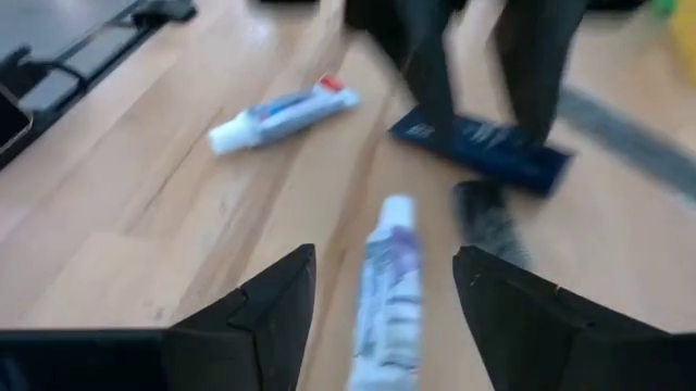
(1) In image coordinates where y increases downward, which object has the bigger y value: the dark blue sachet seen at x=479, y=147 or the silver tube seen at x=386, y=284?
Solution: the silver tube
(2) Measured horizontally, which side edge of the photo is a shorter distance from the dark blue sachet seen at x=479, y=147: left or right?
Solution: right
